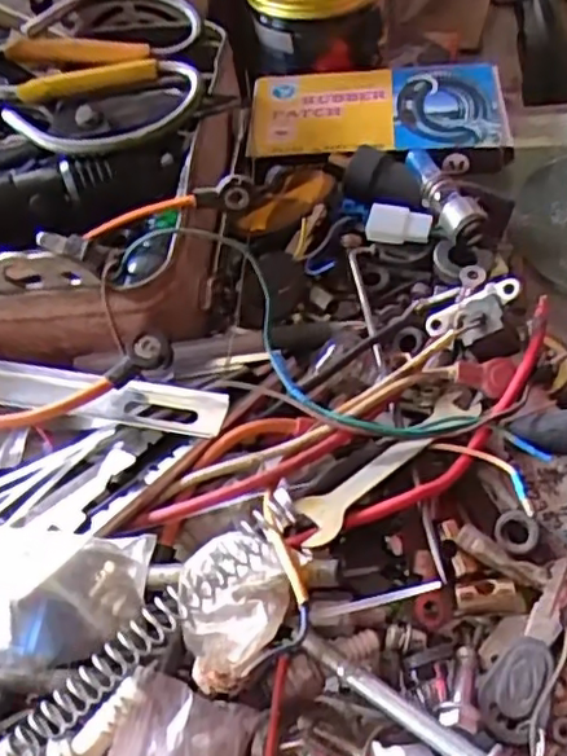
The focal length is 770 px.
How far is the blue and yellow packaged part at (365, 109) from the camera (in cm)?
42.6
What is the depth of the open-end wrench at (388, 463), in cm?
29.6
